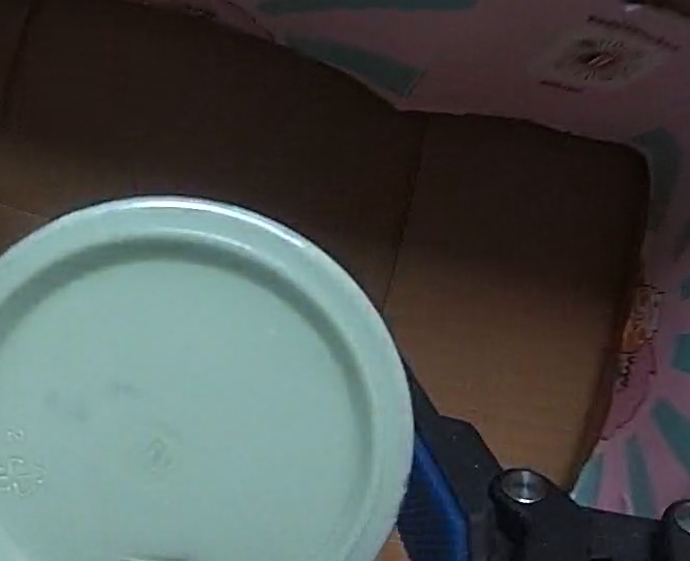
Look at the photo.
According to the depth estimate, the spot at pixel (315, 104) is 0.190 metres from the camera.
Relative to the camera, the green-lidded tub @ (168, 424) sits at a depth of 0.083 metres.
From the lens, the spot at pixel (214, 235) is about 0.084 metres away.
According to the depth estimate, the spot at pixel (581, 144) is 0.200 metres from the camera.
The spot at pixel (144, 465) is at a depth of 0.082 metres.
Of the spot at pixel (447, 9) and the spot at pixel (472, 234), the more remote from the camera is the spot at pixel (472, 234).
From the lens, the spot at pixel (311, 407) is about 0.087 metres away.
